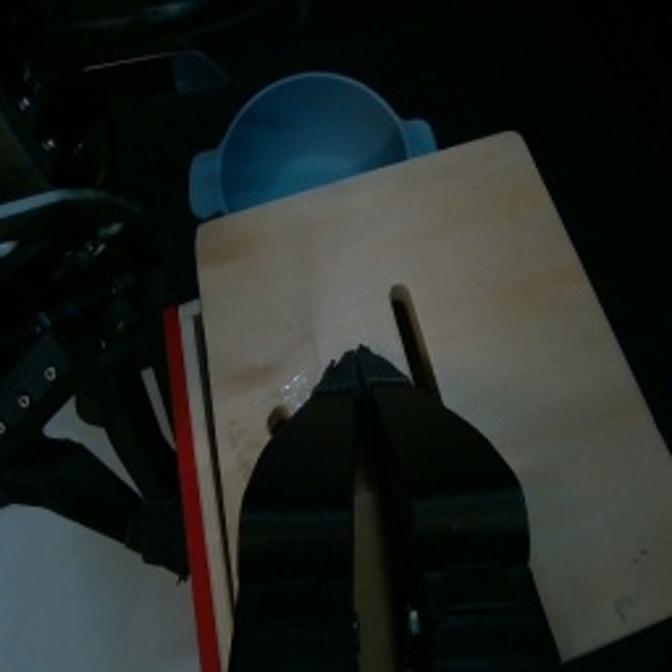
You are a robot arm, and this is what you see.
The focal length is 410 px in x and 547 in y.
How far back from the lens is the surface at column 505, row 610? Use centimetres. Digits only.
6.8

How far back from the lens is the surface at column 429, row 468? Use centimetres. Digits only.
8.0

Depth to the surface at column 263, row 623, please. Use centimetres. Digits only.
6.8

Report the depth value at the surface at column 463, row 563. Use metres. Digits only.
0.072

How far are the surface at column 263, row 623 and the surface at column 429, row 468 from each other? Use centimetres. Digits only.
3.6

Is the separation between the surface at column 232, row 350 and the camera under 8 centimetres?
Nope

